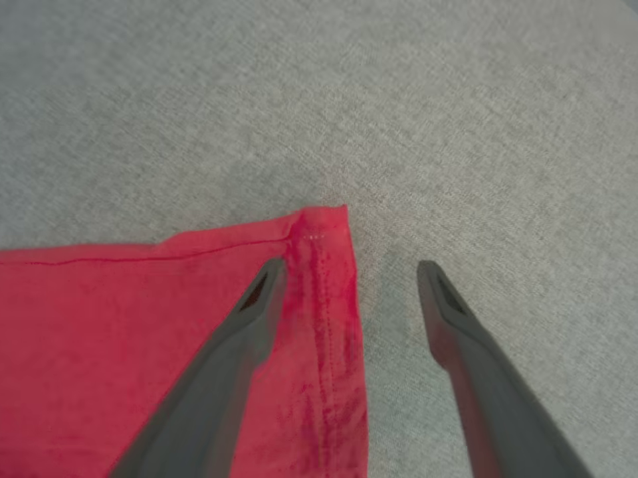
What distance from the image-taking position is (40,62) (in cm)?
12.5

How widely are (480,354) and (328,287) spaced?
0.06m

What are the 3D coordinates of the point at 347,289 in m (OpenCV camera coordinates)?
(0.011, 0.019, 0.124)

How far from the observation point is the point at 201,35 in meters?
0.13

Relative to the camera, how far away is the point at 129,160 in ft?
0.42

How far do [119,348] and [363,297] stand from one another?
0.311 feet

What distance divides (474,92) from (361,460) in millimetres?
162

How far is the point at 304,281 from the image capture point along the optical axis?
0.12 m

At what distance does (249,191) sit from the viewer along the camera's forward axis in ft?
0.42

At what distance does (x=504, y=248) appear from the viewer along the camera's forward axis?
0.14 metres

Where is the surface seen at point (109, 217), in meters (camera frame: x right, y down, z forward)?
(-0.080, -0.008, 0.129)

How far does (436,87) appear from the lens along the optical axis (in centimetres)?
13.3

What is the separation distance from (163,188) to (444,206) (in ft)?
0.37

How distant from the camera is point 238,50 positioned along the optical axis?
0.13 metres

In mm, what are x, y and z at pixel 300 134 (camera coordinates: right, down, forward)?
(-7, -41, 130)

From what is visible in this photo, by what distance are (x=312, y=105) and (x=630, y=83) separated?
15.6cm

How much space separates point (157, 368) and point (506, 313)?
0.14m

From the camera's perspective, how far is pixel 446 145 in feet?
0.44
